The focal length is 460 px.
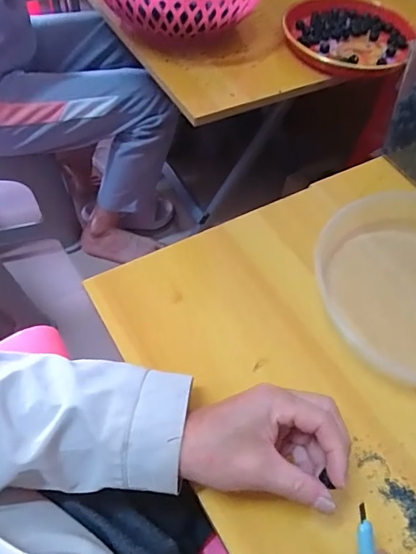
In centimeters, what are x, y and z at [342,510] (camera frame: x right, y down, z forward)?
(10.6, 18.4, 35.6)

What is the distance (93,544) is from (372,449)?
0.780 ft

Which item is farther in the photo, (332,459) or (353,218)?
(353,218)

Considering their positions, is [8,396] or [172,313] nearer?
[8,396]

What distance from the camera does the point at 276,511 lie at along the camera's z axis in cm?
35.5

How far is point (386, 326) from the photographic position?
0.469 meters

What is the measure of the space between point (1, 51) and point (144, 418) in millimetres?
696

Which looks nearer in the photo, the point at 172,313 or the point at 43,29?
the point at 172,313

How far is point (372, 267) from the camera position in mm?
495

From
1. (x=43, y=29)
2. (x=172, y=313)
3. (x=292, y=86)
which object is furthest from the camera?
(x=43, y=29)

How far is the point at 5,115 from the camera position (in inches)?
30.77

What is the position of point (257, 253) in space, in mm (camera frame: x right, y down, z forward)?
(53, -25, 495)

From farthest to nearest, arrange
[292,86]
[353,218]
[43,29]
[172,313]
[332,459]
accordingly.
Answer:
[43,29], [292,86], [353,218], [172,313], [332,459]

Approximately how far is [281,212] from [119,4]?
0.410 m

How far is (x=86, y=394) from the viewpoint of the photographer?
334mm

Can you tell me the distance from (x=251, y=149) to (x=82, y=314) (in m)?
0.531

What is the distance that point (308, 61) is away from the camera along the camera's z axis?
73.0cm

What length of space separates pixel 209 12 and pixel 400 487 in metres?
0.641

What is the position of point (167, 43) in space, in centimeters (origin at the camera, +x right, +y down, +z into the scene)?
(-6.4, -36.6, 74.0)

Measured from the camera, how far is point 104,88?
829mm

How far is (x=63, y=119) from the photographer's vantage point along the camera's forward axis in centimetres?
81.8

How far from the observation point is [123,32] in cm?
78.8

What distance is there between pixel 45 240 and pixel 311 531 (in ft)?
3.067
